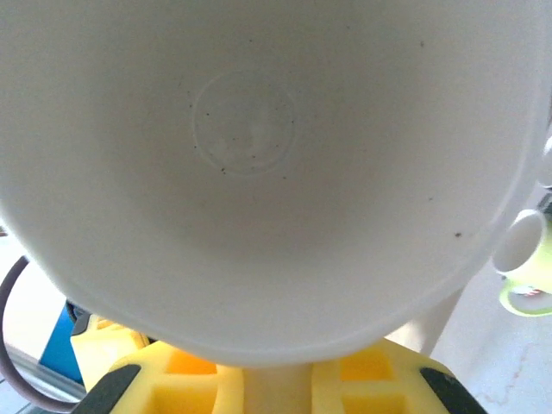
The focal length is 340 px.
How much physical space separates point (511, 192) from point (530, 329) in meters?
0.521

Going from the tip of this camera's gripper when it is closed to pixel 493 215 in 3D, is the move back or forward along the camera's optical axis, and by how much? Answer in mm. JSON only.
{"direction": "back", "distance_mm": 39}

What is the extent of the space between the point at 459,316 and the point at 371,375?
0.649m

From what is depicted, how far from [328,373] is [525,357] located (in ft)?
1.696

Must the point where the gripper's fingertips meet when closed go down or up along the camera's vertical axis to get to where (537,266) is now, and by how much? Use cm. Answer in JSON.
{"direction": "down", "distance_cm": 2.9}

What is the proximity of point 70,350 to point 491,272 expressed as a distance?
894 mm

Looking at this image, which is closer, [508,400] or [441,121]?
[441,121]

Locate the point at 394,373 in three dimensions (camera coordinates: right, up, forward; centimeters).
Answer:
(2.2, -3.0, 6.1)

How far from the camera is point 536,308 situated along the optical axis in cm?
44.7

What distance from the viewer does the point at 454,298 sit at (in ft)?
2.153

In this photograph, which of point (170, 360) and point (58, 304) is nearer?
point (170, 360)

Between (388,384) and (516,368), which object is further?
(516,368)

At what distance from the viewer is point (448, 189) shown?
66 millimetres

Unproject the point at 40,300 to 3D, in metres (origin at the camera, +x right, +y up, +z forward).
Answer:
(-0.545, -0.219, 0.784)

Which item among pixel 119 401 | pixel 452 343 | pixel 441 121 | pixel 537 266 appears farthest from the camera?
pixel 452 343

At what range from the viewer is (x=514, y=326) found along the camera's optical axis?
0.475 m

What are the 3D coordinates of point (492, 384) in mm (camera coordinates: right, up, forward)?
(304, -247, 467)

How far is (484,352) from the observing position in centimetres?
50.9

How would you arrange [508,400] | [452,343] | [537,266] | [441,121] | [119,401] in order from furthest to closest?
1. [452,343]
2. [508,400]
3. [537,266]
4. [441,121]
5. [119,401]

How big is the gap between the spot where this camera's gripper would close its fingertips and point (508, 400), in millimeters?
499

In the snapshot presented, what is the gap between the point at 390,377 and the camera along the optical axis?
0.201 feet

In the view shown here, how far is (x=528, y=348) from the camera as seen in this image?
0.436 m

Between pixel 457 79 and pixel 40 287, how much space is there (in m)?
0.946

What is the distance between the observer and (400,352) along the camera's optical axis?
0.069 meters

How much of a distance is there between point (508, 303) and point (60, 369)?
0.903 m

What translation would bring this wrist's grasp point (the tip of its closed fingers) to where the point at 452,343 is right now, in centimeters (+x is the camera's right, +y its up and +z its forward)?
(31.4, -20.9, 50.1)

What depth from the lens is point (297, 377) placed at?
66 millimetres
